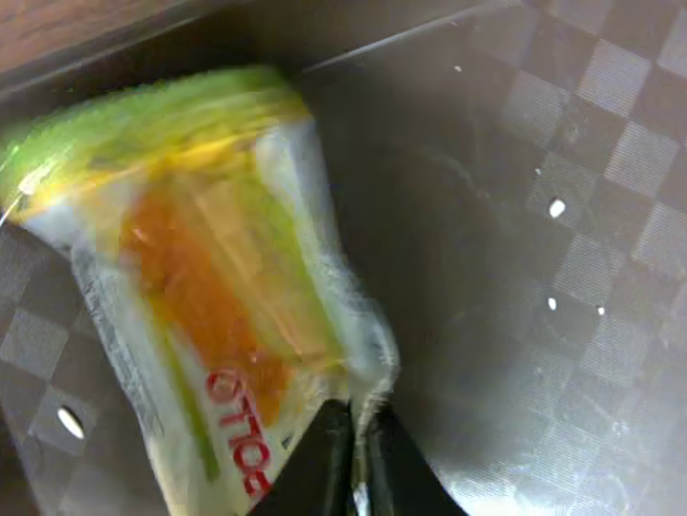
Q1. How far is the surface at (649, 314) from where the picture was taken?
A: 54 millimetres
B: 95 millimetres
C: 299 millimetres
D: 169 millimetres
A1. B: 95 millimetres

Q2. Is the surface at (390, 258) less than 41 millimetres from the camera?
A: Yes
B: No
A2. B: No

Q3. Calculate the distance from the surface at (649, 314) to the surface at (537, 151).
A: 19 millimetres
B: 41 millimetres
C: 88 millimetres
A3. B: 41 millimetres

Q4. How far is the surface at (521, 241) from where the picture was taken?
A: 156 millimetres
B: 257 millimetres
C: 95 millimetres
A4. C: 95 millimetres

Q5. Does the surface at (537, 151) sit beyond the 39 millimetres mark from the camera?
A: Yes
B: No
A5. A: Yes

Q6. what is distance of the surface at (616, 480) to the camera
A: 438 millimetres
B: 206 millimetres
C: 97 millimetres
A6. C: 97 millimetres

